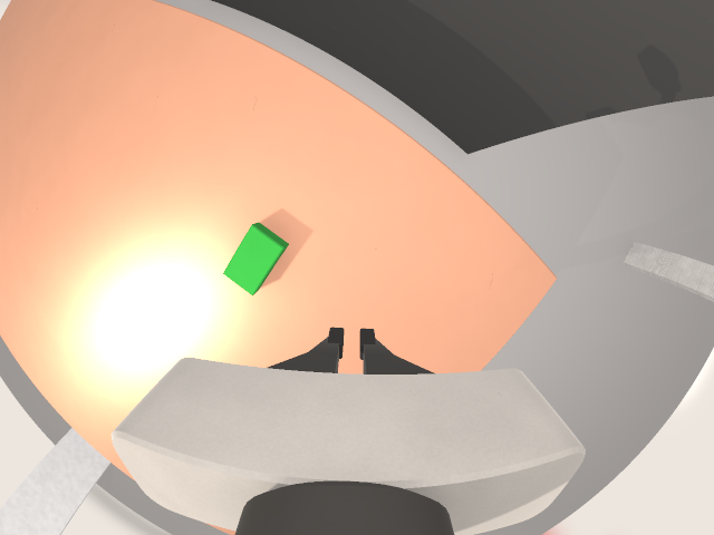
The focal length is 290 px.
Q1. Find the distance between the block at 256,258 and the camera.
A1. Looks like 24.3 cm.

Q2. Depth reading at the surface at 504,59?
A2. Looks like 40.2 cm.

Q3. The surface at 587,382 closer than the surface at 267,229?
A3. nope

Q4. I wonder if the surface at 629,382 is further away from the camera than the surface at 375,128.
A4. yep

Q5. The block at 256,258 and the surface at 629,382: distance?
A5. roughly 262.6 cm

Q6. Need to know the nearer one: the surface at 558,390 or the surface at 253,256.
A6. The surface at 253,256 is in front.

Q7. Q: distance between the surface at 267,229 and the surface at 504,59?
A7. Somewhere around 54.5 cm.

